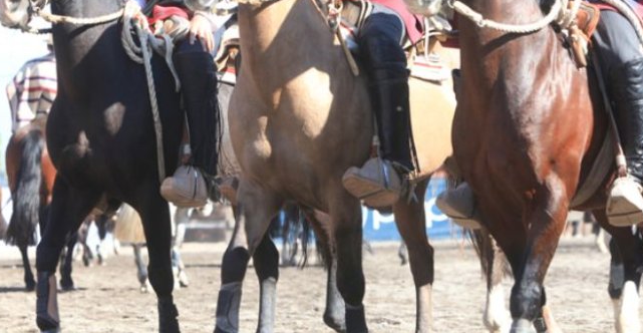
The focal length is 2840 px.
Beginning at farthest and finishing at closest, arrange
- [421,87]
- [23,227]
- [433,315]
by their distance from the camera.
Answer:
[23,227] → [433,315] → [421,87]

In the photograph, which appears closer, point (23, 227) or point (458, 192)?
point (458, 192)

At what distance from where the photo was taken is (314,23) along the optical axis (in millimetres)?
16561

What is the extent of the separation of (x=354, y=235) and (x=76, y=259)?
39.6 m

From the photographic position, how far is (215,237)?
7936 cm

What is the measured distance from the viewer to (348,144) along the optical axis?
53.4 ft

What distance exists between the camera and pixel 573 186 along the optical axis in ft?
49.2

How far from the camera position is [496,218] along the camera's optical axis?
50.6ft

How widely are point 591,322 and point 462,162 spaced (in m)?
9.28

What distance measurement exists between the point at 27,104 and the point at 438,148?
44.0 feet

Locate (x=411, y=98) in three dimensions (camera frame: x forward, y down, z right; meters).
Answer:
(18.71, -0.45, 0.59)

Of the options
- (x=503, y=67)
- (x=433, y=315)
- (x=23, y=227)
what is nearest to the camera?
(x=503, y=67)

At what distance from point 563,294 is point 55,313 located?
13645mm

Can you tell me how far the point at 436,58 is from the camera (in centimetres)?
1955

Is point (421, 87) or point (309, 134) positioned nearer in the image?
point (309, 134)

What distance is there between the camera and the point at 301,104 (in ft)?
52.6

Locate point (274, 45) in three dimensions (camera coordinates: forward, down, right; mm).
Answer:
(16138, -687, -268)

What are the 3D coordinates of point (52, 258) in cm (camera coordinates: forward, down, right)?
(1754, 57, -166)

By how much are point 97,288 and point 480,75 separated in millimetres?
20651

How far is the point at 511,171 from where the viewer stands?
48.2ft

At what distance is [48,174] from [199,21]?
1363 cm

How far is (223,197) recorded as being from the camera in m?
22.3

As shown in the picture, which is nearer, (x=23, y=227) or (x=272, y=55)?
(x=272, y=55)
